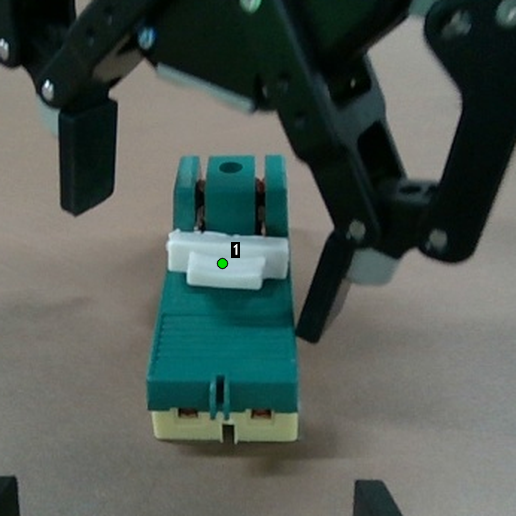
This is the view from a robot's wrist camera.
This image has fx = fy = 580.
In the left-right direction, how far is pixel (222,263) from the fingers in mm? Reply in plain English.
That's 10 millimeters to the right.
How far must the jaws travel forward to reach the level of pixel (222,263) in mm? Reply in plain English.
Roughly 20 millimeters ahead of the tips.
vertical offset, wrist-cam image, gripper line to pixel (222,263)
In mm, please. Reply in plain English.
You need 70 millimeters up.
